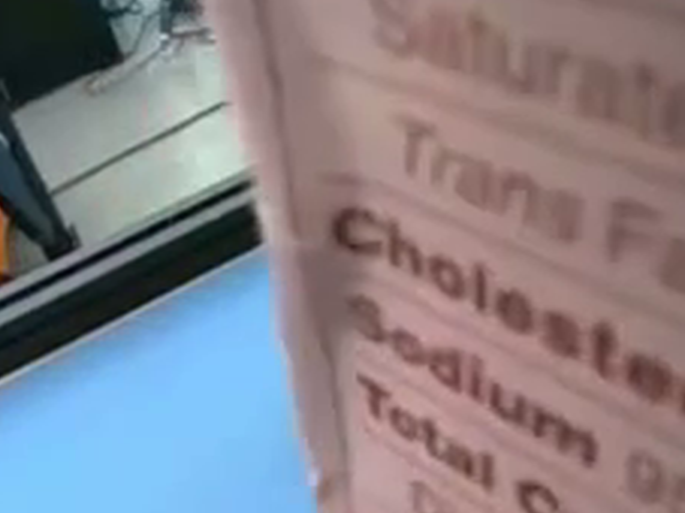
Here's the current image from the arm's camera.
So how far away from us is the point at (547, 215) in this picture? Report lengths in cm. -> 4.5
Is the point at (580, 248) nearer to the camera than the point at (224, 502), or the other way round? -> point at (580, 248)
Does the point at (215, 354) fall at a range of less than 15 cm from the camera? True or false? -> false
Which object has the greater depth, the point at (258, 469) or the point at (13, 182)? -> point at (13, 182)
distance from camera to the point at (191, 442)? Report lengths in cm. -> 28.1
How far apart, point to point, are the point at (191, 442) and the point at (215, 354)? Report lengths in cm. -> 3.5
